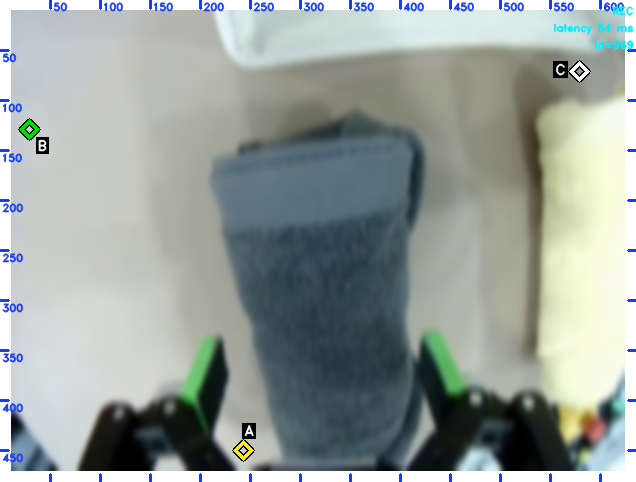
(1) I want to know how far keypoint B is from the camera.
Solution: 16.4 centimeters
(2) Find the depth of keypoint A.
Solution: 24.1 centimeters
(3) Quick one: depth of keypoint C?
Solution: 18.5 centimeters
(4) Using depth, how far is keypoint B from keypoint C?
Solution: 39.3 centimeters
